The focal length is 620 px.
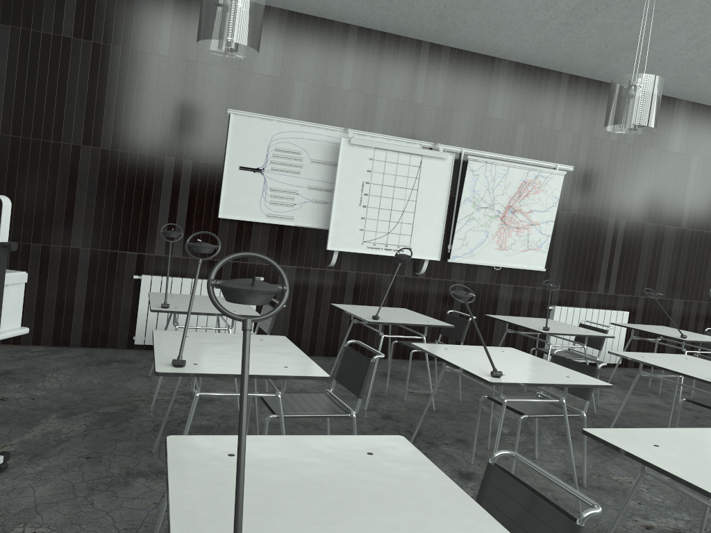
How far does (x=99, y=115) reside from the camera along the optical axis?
5302 millimetres

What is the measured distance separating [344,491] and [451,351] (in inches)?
83.0

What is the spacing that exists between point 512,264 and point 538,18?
2469 mm

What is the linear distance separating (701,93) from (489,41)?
2842 mm

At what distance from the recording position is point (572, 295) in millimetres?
7041

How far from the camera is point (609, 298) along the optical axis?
721cm

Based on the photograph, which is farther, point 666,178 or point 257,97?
point 666,178

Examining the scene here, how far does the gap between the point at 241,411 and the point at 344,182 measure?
4.87 m

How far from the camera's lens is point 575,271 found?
7.02 meters

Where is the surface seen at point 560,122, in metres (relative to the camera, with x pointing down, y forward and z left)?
(-1.59, 6.79, -2.26)

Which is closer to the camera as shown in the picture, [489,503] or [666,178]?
[489,503]

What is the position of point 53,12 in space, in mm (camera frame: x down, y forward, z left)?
(-2130, 5153, 2525)

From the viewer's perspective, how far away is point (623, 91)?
4462 millimetres

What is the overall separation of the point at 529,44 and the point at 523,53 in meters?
0.15

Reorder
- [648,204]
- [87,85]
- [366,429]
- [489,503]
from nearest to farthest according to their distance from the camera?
[489,503], [366,429], [87,85], [648,204]

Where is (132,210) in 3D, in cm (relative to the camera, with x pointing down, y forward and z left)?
(-49, 544, 197)

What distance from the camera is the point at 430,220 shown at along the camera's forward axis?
613cm

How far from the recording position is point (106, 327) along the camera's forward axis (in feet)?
17.9

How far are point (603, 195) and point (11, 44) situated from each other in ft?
20.0

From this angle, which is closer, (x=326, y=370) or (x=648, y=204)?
(x=326, y=370)

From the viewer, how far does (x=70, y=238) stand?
17.4 ft

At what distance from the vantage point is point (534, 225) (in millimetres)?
6654

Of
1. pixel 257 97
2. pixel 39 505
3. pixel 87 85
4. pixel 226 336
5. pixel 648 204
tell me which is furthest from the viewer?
pixel 648 204
